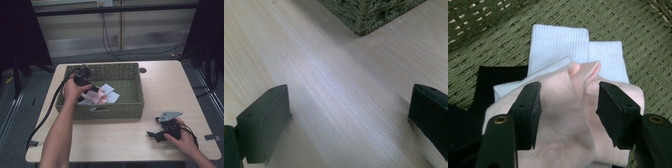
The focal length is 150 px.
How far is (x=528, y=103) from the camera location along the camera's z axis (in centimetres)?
7.3

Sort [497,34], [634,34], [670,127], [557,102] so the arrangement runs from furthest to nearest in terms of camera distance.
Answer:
1. [634,34]
2. [497,34]
3. [557,102]
4. [670,127]

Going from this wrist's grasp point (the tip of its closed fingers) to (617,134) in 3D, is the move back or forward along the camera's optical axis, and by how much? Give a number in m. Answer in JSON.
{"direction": "back", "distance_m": 0.039}

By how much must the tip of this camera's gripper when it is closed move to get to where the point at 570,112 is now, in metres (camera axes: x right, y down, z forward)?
(0.002, 0.014, 0.002)

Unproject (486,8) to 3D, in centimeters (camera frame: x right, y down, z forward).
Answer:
(-8.1, -8.3, 16.3)

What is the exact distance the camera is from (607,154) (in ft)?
0.411

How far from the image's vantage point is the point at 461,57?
0.547 ft

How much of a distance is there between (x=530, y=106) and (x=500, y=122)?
0.016 metres

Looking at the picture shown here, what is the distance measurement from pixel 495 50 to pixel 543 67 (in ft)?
0.203

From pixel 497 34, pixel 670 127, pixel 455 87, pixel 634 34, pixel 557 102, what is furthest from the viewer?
pixel 634 34

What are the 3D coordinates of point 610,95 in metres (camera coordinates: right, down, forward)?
(0.027, 0.006, 0.084)

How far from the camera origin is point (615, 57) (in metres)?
0.198

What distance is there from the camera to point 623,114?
0.232 feet

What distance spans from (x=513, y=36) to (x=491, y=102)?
8.5 centimetres

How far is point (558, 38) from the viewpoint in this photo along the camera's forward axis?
0.184 m

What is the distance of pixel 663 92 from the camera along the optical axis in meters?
0.208

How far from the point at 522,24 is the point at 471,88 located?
98 mm

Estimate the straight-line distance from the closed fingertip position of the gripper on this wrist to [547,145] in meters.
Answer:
0.045

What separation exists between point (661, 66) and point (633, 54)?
0.045 meters

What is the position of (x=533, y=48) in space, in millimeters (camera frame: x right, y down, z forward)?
(-32, -41, 177)

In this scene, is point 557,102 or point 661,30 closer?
point 557,102

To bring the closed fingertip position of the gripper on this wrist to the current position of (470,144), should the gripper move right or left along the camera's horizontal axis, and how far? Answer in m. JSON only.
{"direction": "left", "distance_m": 0.042}

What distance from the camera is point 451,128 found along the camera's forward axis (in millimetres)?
133

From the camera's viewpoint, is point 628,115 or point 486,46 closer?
point 628,115

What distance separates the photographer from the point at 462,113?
0.426 feet

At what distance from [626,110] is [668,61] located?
0.668ft
